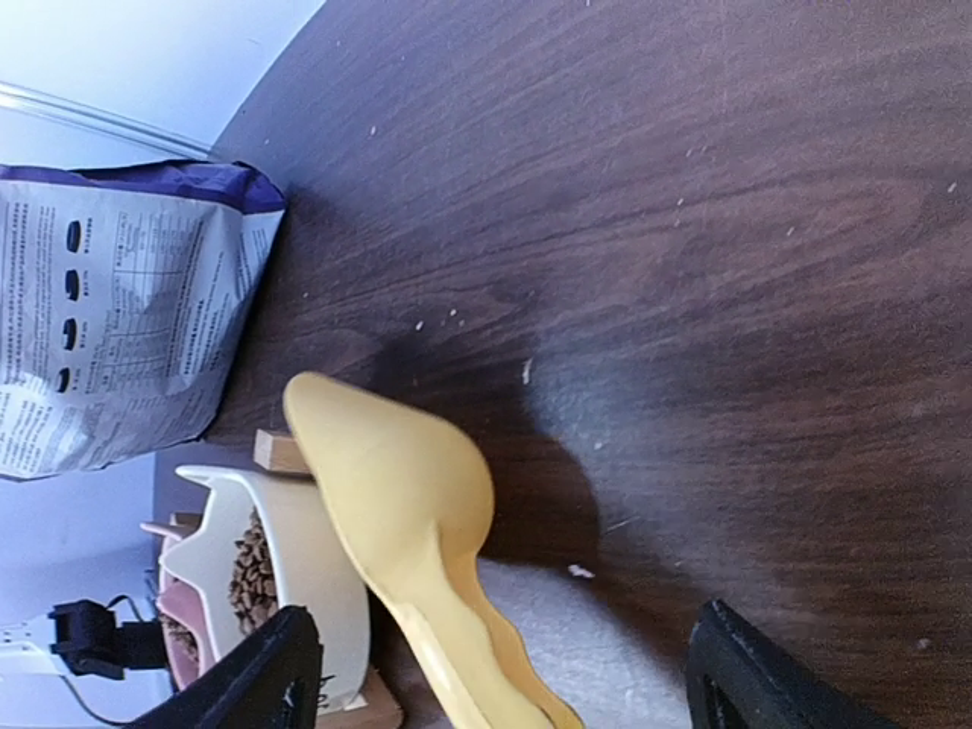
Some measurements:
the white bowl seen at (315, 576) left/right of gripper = left
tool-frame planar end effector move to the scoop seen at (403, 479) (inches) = 1.0 left, then 0.1 up
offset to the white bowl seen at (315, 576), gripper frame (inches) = 2.8 left, then 2.5 down, then 2.8 forward
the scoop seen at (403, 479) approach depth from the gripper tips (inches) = 2.0
